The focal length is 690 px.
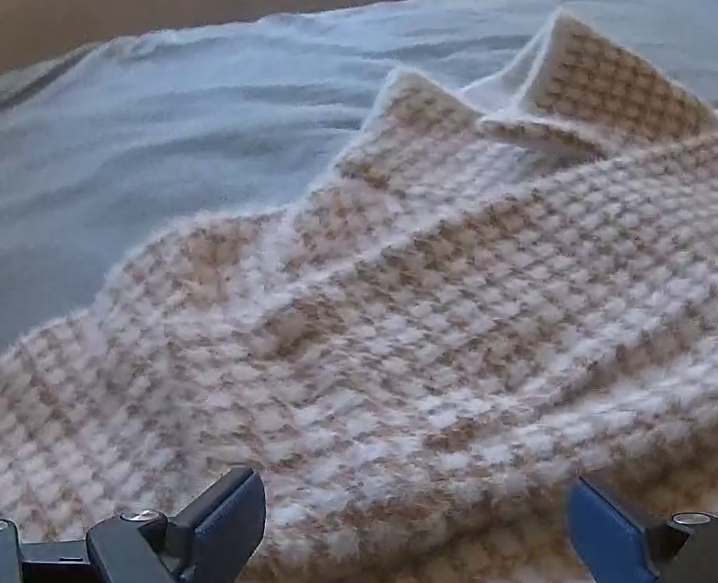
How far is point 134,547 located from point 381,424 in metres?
0.12

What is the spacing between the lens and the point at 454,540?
0.18m

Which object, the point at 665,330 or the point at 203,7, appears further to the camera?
the point at 203,7

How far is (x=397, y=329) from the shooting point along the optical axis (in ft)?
0.81

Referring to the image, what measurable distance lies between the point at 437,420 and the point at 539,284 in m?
0.08

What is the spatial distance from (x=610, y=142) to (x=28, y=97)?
0.60 metres

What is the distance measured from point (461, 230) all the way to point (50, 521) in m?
0.20

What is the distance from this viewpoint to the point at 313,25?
715 mm

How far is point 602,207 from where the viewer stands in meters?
0.29

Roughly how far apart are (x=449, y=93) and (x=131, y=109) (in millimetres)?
294

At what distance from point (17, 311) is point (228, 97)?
27.9 cm

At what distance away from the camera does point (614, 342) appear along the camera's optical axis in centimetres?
23.1

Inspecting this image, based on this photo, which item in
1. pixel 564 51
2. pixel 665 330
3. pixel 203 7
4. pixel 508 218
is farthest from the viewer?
pixel 203 7

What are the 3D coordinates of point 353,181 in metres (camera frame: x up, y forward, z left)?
(0.055, 0.342, 0.003)

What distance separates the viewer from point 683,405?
197 millimetres

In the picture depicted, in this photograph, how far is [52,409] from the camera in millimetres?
249

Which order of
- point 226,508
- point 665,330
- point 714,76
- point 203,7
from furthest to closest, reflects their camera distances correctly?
point 203,7 > point 714,76 > point 665,330 > point 226,508

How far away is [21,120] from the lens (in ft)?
1.97

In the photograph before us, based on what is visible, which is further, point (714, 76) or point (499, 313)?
point (714, 76)

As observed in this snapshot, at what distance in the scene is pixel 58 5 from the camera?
1346 mm

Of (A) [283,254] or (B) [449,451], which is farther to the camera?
(A) [283,254]

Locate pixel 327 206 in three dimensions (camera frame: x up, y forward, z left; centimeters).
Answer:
(4.0, 32.2, 1.5)

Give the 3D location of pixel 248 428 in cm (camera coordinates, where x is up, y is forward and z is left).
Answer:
(-4.2, 20.7, 3.4)
